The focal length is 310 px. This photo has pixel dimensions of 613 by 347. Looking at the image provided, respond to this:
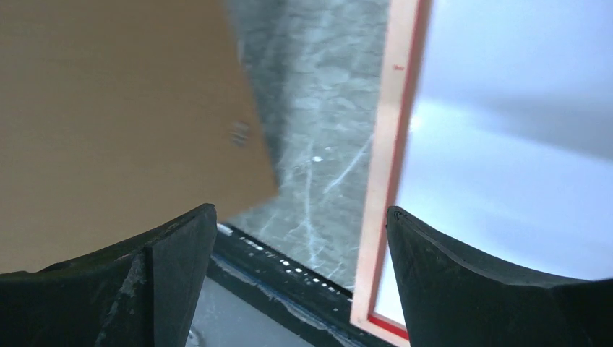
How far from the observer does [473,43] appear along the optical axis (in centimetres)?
17.8

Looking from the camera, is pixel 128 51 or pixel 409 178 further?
pixel 409 178

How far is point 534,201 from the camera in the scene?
0.197 m

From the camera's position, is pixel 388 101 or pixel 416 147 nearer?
pixel 388 101

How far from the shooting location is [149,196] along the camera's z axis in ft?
0.745

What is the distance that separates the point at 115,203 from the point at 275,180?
137 mm

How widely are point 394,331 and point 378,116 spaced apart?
20.4 cm

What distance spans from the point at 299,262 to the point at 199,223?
0.233m

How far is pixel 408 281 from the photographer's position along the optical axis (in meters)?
0.115

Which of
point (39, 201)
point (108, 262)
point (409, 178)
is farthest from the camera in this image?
point (409, 178)

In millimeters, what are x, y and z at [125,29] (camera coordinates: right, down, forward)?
(-107, -82, 179)

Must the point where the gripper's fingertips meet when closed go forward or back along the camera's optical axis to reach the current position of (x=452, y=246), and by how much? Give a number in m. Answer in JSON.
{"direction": "back", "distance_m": 0.057}

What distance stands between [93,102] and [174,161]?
0.064m

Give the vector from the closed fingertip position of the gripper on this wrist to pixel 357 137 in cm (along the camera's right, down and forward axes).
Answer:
(4.0, -4.5, 9.2)

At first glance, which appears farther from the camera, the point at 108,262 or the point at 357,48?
the point at 357,48

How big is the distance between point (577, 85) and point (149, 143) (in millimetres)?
257

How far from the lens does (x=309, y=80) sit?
0.241 m

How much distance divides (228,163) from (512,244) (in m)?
0.222

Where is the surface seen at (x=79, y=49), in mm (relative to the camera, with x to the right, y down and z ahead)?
(-127, -67, 170)

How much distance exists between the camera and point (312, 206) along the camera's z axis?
11.68 inches

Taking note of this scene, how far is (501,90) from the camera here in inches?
7.11

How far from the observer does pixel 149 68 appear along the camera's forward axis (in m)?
0.195

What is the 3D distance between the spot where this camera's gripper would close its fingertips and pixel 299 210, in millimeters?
160

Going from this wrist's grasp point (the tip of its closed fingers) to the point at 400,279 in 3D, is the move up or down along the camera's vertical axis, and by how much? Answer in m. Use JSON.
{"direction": "down", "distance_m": 0.025}

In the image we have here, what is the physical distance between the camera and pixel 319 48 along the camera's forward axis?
226mm

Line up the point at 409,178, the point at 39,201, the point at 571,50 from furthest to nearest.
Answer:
the point at 409,178 > the point at 39,201 > the point at 571,50

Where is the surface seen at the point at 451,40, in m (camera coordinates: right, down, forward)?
(0.082, -0.077, 0.183)
